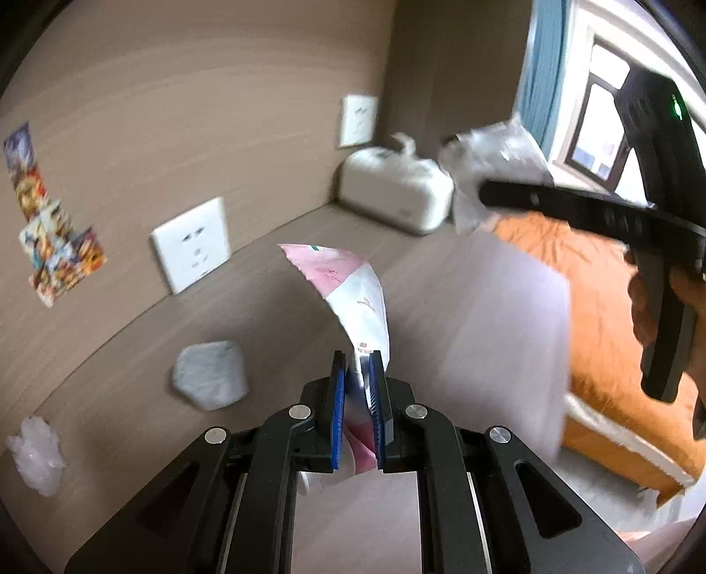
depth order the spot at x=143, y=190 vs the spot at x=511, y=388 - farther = The spot at x=511, y=388.
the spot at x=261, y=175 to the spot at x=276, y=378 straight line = 9.4 inches.
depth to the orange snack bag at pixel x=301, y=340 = Orange snack bag not visible.
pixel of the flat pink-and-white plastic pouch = x=353, y=287
